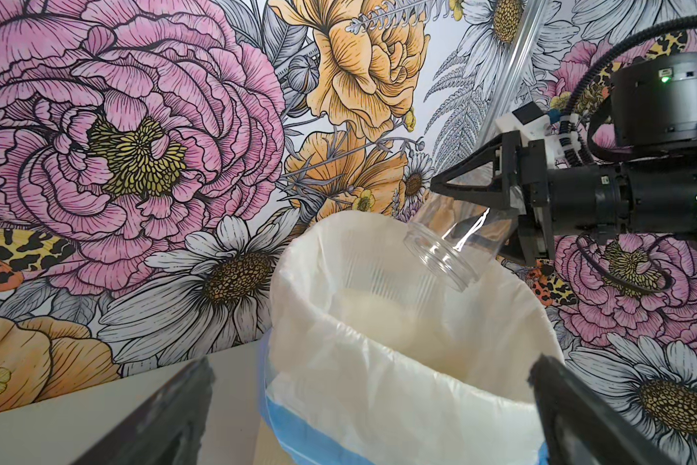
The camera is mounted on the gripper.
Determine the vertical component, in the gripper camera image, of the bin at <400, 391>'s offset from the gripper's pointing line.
4.3 inches down.
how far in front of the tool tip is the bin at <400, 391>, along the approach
Approximately 2.7 inches.
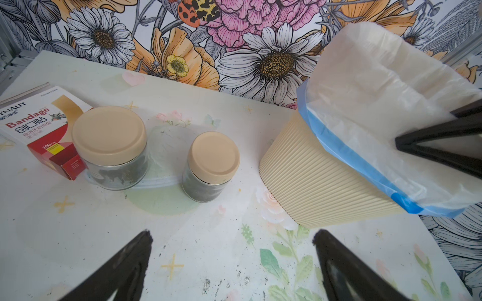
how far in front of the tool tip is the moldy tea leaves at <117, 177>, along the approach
Approximately 5.5 inches.
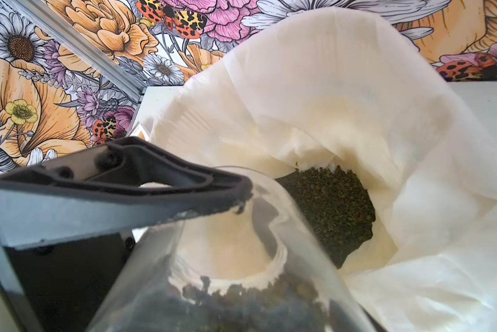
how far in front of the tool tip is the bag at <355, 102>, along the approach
Approximately 8.1 inches.
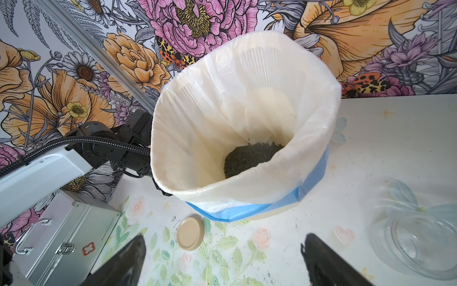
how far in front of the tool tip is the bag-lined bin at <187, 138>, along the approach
Approximately 9.7 inches.
